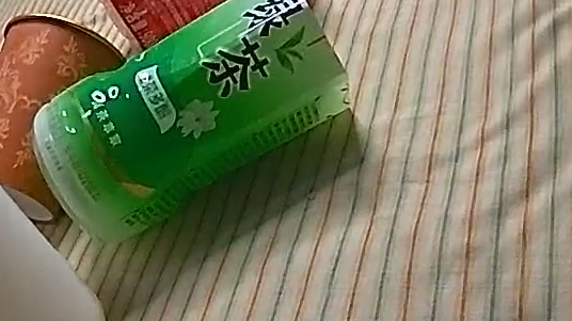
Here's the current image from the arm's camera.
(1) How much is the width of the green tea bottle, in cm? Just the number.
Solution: 5.6
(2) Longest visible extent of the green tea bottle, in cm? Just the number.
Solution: 11.4
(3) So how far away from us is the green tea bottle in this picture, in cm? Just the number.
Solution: 23.4
